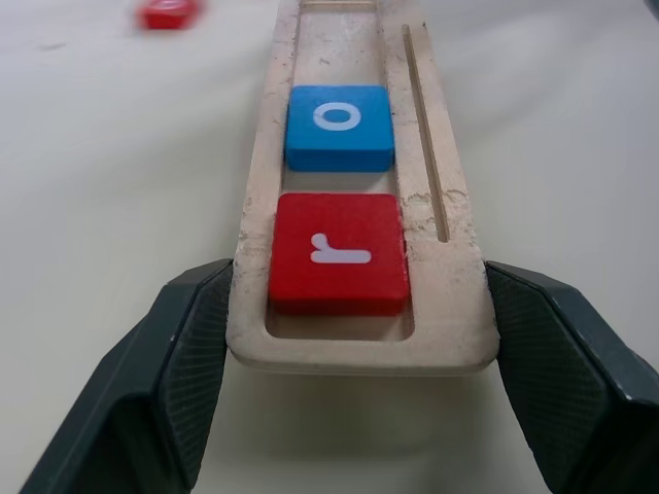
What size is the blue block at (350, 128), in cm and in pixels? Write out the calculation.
True span ≈ 3.1 cm
Edge pixels: (287, 128), (391, 128)
Span in pixels = 391 - 287 = 104 px
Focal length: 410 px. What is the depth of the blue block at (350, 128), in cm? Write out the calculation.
Depth = focal length * true span / span in pixels = 410 * 3.1 / 104 = 12.2 cm
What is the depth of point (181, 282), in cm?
7.6
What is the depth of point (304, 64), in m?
0.154
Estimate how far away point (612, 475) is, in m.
0.060
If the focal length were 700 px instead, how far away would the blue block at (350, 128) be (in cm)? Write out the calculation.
Depth = focal length * true span / span in pixels = 700 * 3.1 / 104 = 20.9 cm
